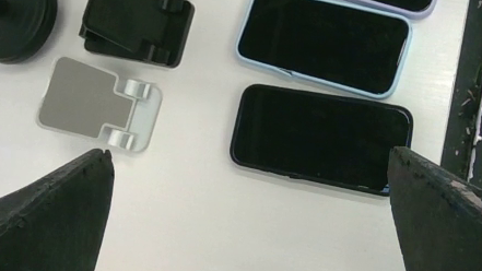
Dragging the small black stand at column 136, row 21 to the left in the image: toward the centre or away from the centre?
away from the centre

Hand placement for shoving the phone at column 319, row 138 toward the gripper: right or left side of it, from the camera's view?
right

